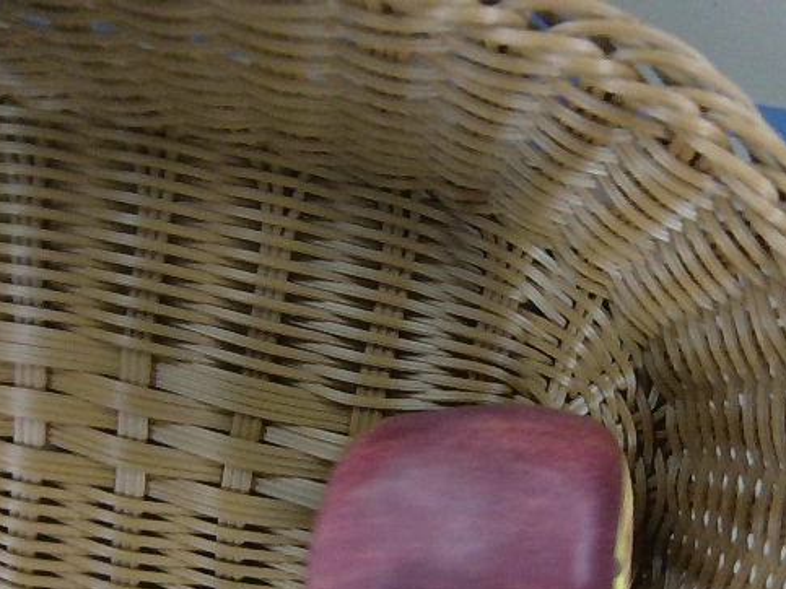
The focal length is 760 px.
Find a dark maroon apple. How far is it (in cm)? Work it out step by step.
Position in the image: (471, 545)
Opposite edges: (309, 570), (624, 585)
Span in the image = √((624 - 309)² + (585 - 570)²) = 315 px
True span ≈ 7.1 cm
Depth = focal length × true span / span in the image = 760 × 7.1 / 315 = 17.1 cm
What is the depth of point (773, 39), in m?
0.214
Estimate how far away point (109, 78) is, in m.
0.193
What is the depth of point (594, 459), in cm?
16.2
